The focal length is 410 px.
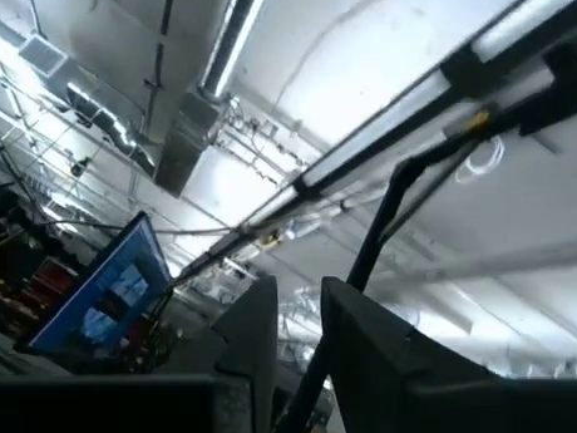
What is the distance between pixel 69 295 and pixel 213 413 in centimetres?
98.3

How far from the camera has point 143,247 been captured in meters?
1.068

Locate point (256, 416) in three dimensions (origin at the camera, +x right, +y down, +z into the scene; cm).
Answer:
(-0.5, 2.8, 5.6)

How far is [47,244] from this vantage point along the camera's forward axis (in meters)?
1.108

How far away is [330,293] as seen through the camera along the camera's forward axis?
96 millimetres

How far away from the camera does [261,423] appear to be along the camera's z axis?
62 millimetres

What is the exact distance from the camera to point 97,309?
0.998 meters

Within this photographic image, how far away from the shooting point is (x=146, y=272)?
114.8 centimetres

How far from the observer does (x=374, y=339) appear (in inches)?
2.78

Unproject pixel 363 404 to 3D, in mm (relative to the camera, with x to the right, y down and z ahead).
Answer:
(13, 34, 74)

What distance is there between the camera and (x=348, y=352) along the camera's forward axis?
8.1 centimetres

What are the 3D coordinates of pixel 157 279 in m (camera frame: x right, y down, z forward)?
(-0.410, 0.195, 1.240)

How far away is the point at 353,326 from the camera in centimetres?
7.8
